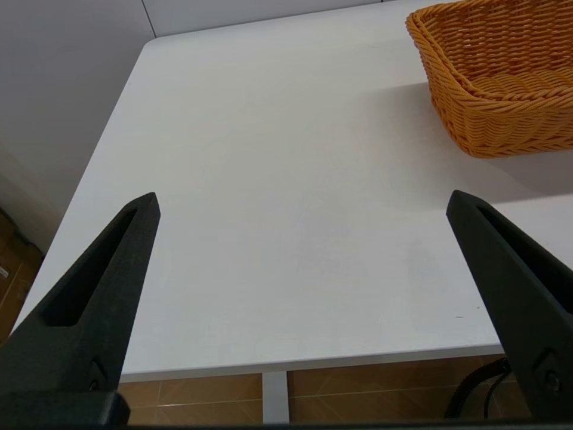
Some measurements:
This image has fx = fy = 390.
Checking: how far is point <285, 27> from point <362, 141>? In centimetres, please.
31.9
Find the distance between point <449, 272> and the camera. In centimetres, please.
30.6
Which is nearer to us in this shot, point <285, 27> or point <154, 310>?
point <154, 310>
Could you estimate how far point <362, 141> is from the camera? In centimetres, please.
42.3
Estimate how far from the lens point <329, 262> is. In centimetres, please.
32.5
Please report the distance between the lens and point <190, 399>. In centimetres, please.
82.1
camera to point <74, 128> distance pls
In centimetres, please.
79.5
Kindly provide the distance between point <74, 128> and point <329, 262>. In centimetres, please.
70.6
